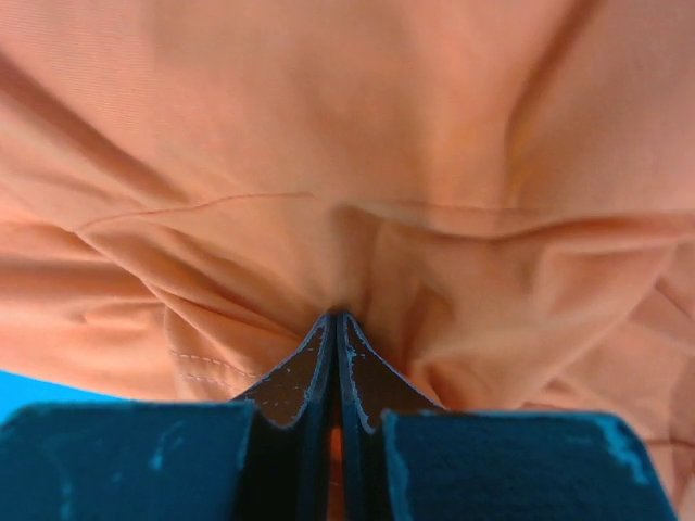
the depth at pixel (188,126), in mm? 116 mm
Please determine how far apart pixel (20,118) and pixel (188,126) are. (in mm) 46 mm
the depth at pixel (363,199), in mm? 122 mm
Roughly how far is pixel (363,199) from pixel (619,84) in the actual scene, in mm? 68 mm
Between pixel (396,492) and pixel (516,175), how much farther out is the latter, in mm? 86 mm
